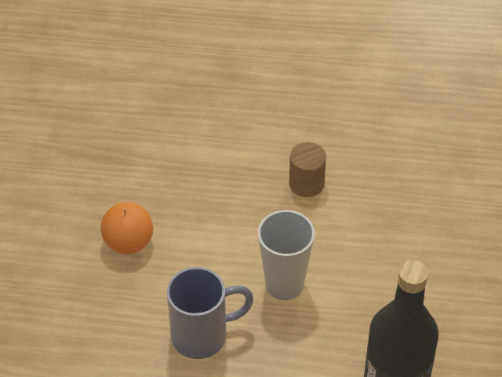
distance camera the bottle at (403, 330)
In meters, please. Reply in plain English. 1.47 m, roughly.
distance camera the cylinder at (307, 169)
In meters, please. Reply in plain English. 1.82 m, roughly.
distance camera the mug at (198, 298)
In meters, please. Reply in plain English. 1.72 m, roughly.
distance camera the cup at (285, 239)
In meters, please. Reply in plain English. 1.75 m, roughly.
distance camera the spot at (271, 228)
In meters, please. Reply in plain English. 1.72 m, roughly.
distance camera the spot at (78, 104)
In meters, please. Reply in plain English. 1.97 m, roughly.
